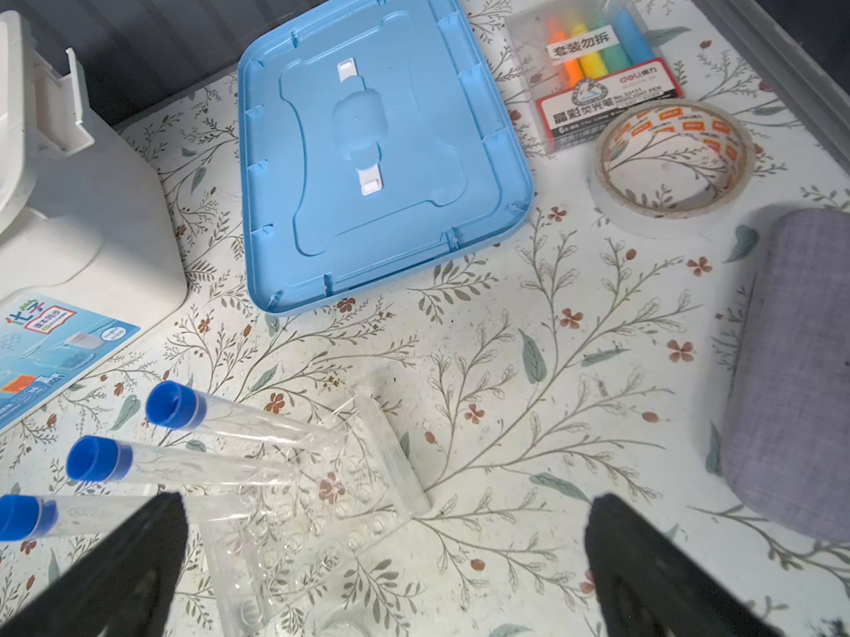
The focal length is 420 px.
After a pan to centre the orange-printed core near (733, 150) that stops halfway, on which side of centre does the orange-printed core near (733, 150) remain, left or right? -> Right
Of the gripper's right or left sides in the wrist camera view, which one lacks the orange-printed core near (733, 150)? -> Left
